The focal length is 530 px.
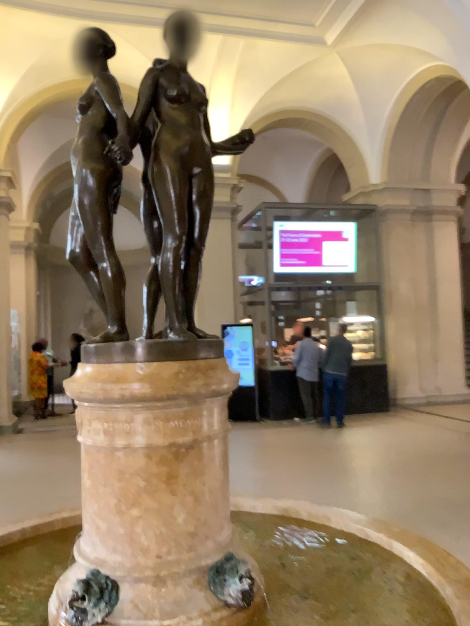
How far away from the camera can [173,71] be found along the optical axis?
5.13 feet

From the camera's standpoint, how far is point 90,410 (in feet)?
4.81

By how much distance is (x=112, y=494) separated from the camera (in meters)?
1.43

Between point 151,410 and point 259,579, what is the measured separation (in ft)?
2.00

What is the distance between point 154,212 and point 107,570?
1005 millimetres

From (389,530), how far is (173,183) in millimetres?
1523

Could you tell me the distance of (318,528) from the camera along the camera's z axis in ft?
7.29

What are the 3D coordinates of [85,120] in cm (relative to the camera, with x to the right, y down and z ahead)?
(-45, -57, 157)

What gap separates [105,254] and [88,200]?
16cm

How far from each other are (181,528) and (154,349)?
0.49 m

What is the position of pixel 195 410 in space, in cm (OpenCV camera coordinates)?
(-11, 28, 146)

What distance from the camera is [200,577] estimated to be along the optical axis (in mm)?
1435

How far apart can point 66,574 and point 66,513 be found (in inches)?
35.8

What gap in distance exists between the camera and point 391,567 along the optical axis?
6.06 ft

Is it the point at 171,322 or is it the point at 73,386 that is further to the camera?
the point at 171,322

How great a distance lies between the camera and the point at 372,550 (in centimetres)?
199

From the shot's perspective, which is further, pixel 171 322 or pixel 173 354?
pixel 171 322

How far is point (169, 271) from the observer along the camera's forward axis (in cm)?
158

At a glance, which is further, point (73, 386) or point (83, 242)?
point (83, 242)

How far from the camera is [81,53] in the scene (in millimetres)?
1631

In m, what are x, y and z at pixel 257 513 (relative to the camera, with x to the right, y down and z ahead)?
(0.10, 0.92, 2.39)
